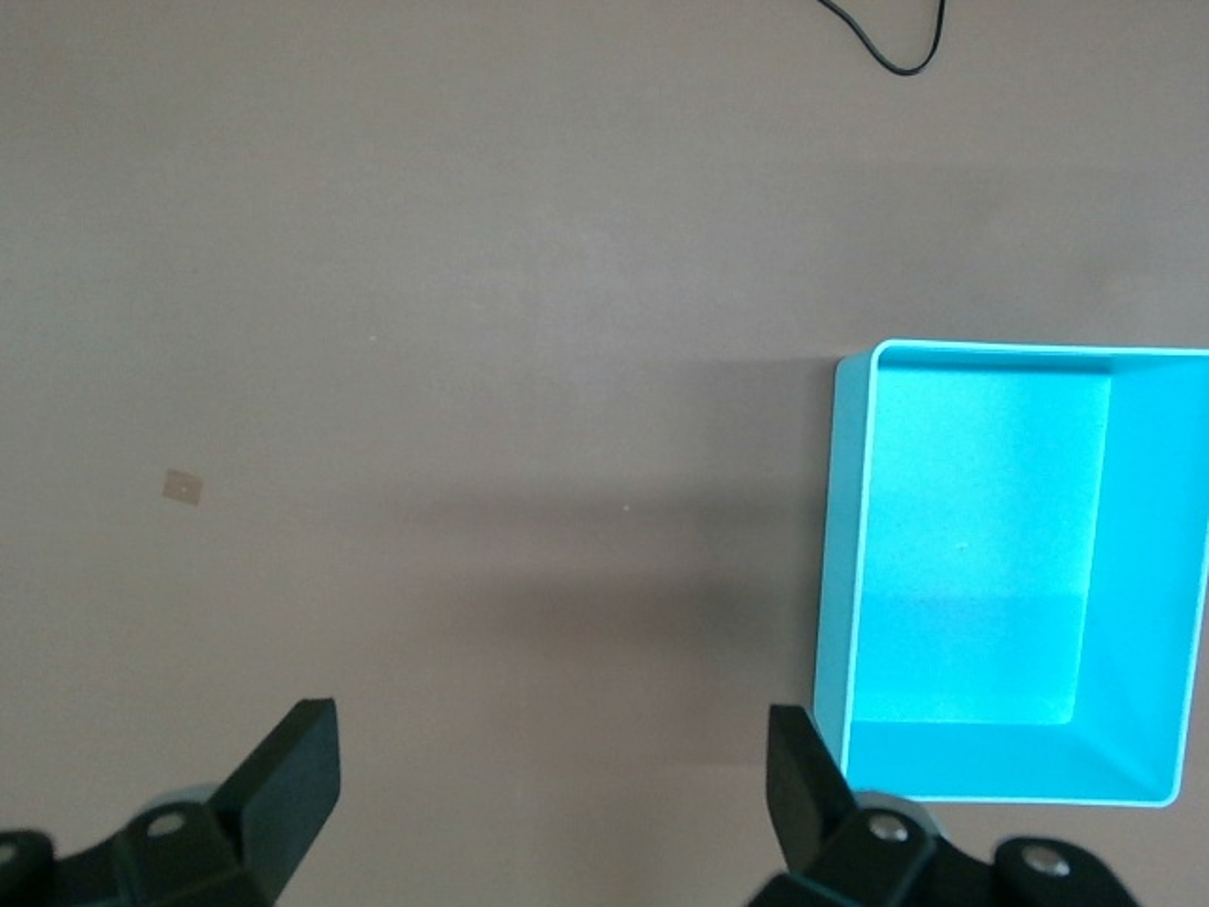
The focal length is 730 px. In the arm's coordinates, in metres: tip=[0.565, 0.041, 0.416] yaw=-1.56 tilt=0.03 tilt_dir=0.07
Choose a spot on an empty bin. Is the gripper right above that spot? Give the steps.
Empty bin: pixel (839, 567)
Spot straight below the gripper: (591, 487)
Error right in the image ≈ 0.181 m
Error up in the image ≈ -0.055 m
Image right, in the arm's axes = (cos(yaw), sin(yaw)) = (cos(-1.56), sin(-1.56)) = (0.011, -1.000)
Image up, in the arm's axes = (-sin(yaw), cos(yaw)) = (1.000, 0.011)
Move = error right × image right + error up × image up = 0.181 × (0.011, -1.000) + (-0.055) × (1.000, 0.011) = (-0.053, -0.182) m
Goal = tip + move = (0.565, 0.041) + (-0.053, -0.182) = (0.512, -0.141) m
Distance to move = √((-0.053)² + (-0.182)²) = 0.190 m
Lined up (within 0.02 m)? 0.190 ≥ 0.02, so no
